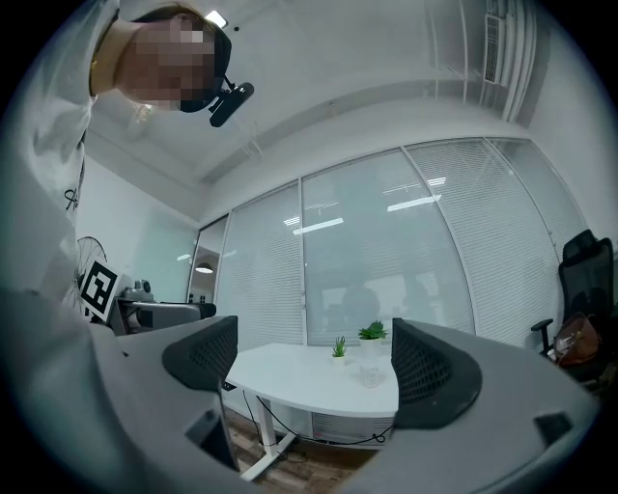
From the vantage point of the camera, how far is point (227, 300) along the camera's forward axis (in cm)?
128.0

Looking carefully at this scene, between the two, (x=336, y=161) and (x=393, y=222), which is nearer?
(x=393, y=222)

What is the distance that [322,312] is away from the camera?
0.919 m

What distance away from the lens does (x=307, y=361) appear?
0.582 m

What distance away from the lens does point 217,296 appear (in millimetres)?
1357

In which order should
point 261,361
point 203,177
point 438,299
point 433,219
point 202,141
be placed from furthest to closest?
point 203,177, point 202,141, point 433,219, point 438,299, point 261,361

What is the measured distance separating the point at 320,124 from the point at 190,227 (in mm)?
2492

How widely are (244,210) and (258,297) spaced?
1.074 metres

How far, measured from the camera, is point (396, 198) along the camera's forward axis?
3.171ft

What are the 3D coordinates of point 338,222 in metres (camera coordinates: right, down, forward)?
(0.206, -0.199, 1.095)

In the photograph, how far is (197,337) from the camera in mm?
47

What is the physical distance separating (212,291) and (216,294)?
0.186 meters

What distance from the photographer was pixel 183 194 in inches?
74.13

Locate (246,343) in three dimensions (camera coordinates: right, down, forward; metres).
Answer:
(-0.542, 0.800, 1.039)

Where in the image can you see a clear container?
(373, 373)

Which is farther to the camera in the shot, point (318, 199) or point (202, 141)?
point (202, 141)

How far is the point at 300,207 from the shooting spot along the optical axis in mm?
1283

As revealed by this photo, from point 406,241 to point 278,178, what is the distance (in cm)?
144.4
